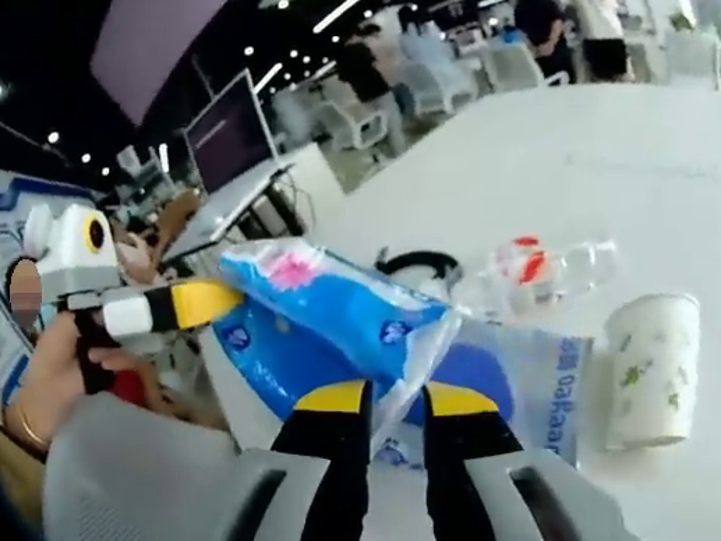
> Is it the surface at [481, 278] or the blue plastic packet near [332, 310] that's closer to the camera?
blue plastic packet near [332, 310]
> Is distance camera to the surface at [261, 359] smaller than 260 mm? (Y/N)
Y
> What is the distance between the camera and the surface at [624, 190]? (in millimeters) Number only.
243
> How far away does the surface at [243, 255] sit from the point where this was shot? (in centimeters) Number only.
17.7
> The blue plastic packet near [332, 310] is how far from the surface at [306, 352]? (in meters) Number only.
0.033
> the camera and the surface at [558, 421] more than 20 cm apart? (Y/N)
N
